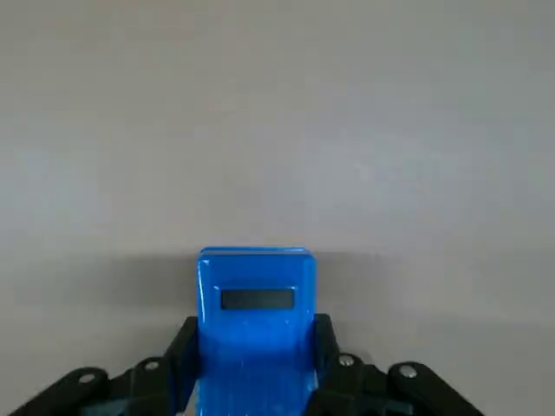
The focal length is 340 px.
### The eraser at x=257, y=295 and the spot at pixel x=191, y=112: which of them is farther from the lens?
the spot at pixel x=191, y=112

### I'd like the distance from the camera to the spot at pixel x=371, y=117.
approximately 20.8 cm

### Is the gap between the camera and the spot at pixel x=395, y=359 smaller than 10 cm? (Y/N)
N

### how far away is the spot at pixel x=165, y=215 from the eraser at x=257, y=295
approximately 10.3 cm

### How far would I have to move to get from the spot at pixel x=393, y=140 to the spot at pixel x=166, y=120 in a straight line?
approximately 14.4 cm

